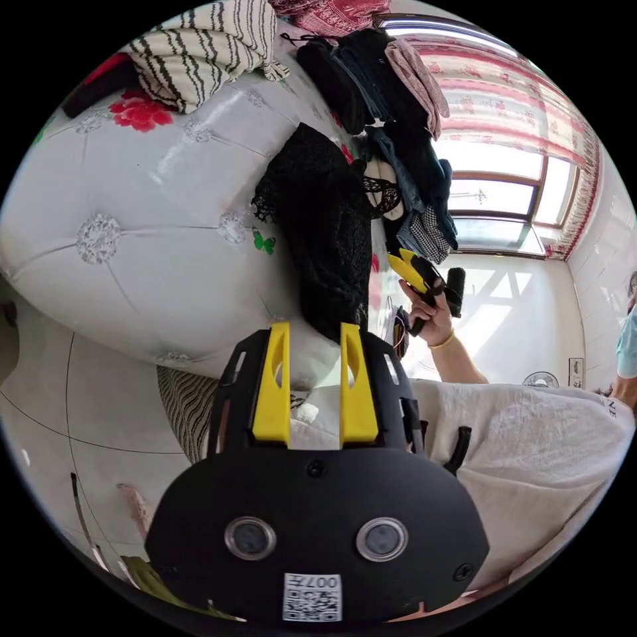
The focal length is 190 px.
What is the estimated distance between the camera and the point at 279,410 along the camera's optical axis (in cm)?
6.9

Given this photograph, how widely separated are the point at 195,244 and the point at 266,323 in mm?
113

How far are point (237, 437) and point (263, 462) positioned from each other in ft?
0.05

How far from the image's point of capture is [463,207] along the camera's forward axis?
1.74 meters

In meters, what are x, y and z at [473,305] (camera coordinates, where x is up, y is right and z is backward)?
(0.234, 1.888, -1.831)

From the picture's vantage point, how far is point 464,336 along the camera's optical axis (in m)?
1.80

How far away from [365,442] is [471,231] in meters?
3.02

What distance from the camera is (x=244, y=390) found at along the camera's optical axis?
0.07 meters

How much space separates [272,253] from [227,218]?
0.229 ft

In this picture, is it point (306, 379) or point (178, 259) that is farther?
point (306, 379)

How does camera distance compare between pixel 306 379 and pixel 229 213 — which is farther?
pixel 306 379

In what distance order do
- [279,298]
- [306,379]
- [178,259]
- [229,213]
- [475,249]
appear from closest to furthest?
[178,259] → [229,213] → [279,298] → [306,379] → [475,249]

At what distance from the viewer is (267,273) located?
0.21m

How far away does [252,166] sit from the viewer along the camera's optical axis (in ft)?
0.56

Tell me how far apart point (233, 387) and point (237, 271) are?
0.13m

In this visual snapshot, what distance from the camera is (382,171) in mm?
523

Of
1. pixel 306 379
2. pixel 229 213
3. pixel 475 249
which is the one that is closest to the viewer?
pixel 229 213

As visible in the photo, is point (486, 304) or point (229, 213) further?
point (486, 304)

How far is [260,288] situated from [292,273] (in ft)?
0.21

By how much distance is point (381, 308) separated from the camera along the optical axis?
74.8 cm

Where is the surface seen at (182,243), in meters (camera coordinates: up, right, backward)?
(0.066, -0.113, -0.119)

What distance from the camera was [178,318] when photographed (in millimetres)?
125

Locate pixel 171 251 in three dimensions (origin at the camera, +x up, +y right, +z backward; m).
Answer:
(0.057, -0.117, -0.112)
